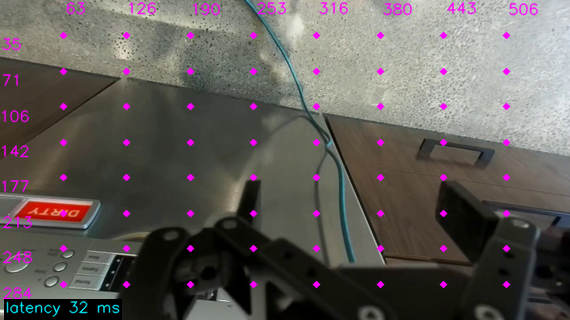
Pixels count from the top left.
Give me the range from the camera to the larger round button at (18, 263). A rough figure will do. 34 centimetres, roughly.
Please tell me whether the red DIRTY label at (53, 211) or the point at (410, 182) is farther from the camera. The point at (410, 182) is more distant.
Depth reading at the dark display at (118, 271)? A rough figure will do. The depth is 36 centimetres.
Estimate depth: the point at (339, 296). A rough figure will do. 7 centimetres from the camera.
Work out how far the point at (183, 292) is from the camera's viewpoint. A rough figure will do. 11 centimetres.
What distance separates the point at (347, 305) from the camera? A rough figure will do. It's about 7 centimetres away.
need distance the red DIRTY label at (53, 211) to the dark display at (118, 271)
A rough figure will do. Around 14 centimetres.
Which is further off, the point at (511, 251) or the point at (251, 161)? The farther one is the point at (251, 161).
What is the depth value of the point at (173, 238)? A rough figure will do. It's 10 centimetres away.
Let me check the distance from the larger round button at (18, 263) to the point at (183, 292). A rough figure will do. Best guess: 35 centimetres.
